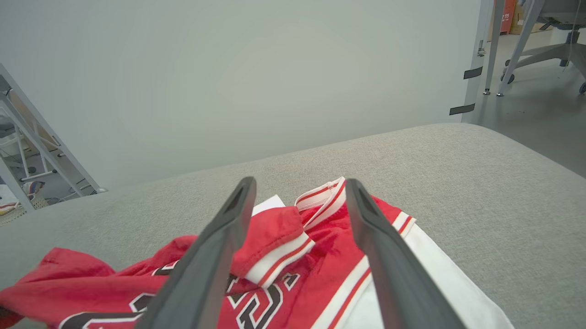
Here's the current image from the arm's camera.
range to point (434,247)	20.3 centimeters
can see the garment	yes
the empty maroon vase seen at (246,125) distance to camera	no empty maroon vase in this image
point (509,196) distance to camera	23.8 centimeters
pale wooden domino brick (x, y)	no pale wooden domino brick in this image
